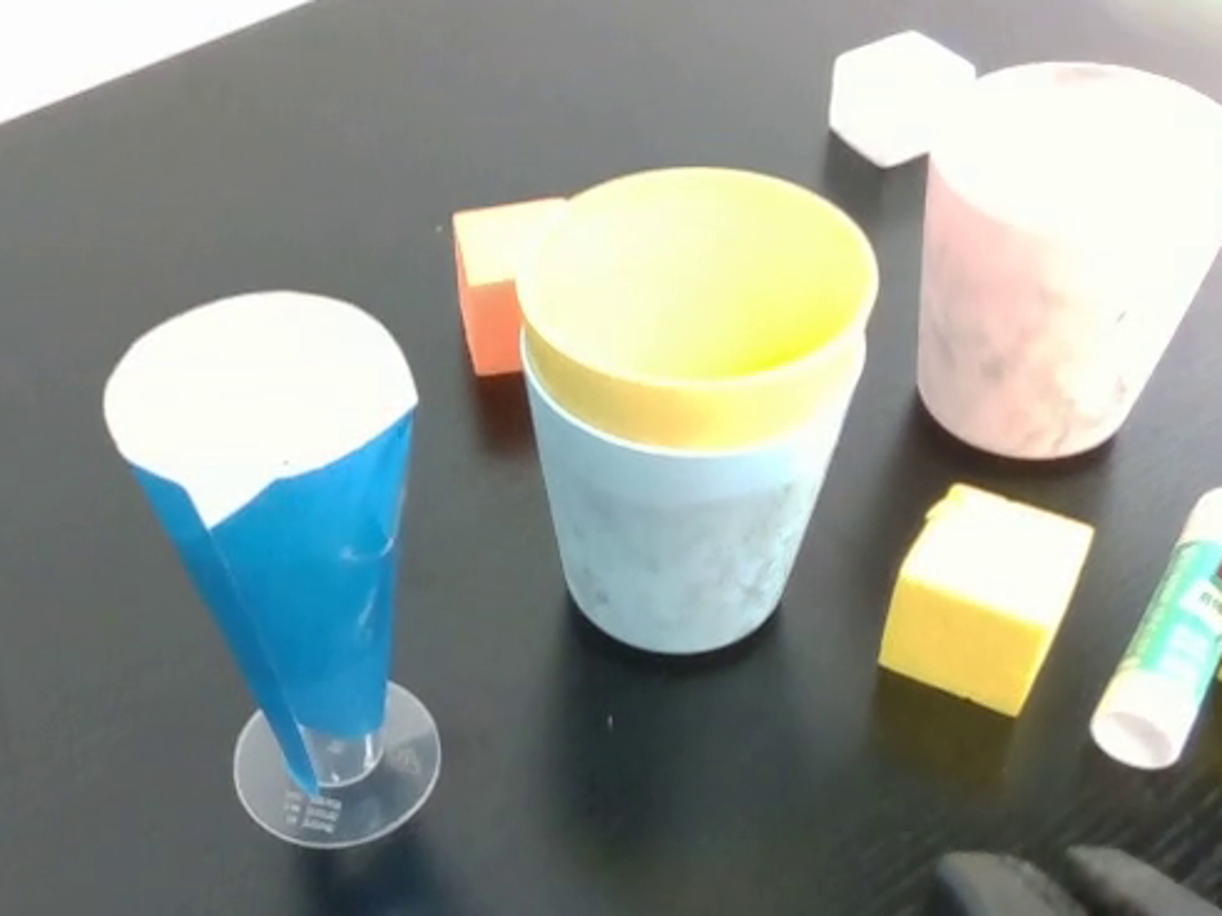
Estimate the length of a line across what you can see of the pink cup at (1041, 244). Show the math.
Real size ≈ 7.5 cm
Edges: (927, 182), (1180, 321)
Size in pixels = √((1180 - 927)² + (321 - 182)²) = 289 px
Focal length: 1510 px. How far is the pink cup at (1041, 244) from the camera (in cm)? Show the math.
Depth = focal length × real size / size in pixels = 1510 × 7.5 / 289 = 39.2 cm
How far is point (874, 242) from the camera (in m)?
0.513
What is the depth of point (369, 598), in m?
0.312
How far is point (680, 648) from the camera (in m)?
0.392
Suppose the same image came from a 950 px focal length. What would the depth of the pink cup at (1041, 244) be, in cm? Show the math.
Depth = focal length × real size / size in pixels = 950 × 7.5 / 289 = 24.7 cm
